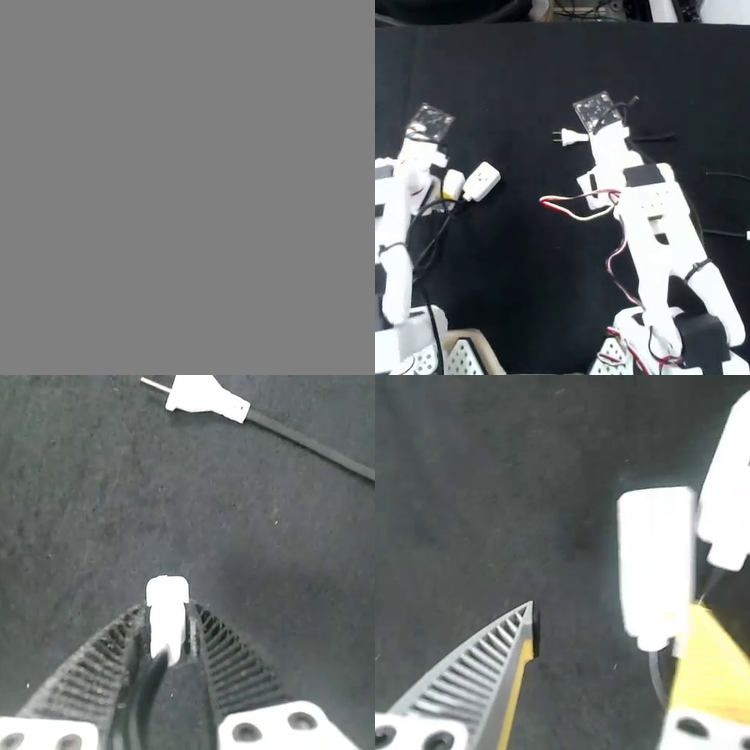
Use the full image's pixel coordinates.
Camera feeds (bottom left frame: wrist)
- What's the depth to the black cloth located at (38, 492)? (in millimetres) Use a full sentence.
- From where the picture was taken, the black cloth located at (38, 492) is about 172 mm away.
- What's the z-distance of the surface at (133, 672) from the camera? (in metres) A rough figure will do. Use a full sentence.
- From where the picture was taken, the surface at (133, 672) is about 0.10 m away.
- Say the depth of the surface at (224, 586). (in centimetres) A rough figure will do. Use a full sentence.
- Looking through the camera, the surface at (224, 586) is about 18 cm away.
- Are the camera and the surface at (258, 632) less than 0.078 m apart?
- No.
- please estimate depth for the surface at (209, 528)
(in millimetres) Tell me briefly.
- The surface at (209, 528) is at a depth of 179 mm.
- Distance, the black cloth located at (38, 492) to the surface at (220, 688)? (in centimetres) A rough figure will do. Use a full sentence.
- In the real scene, the black cloth located at (38, 492) and the surface at (220, 688) are separated by 13 cm, point to point.
